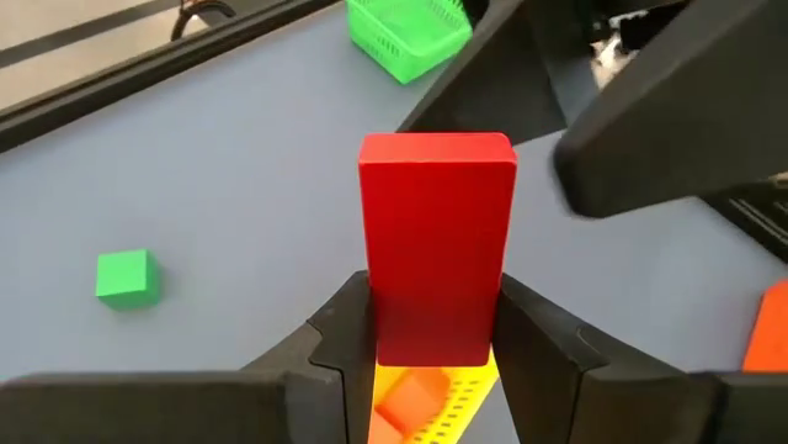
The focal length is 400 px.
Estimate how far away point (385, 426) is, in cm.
27.4
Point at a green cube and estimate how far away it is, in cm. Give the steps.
Pixel: (126, 276)
Endpoints: (121, 252), (129, 308)
Span in the image = sqrt((129 - 121)^2 + (308 - 252)^2) = 57 px
Physical span: about 4.0 cm
Depth = focal length * physical span / span in the image = 400 * 4.0 / 57 = 28.1 cm
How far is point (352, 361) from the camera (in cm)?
6.9
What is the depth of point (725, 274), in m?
0.449
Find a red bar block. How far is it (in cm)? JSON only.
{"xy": [438, 211], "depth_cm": 8.1}
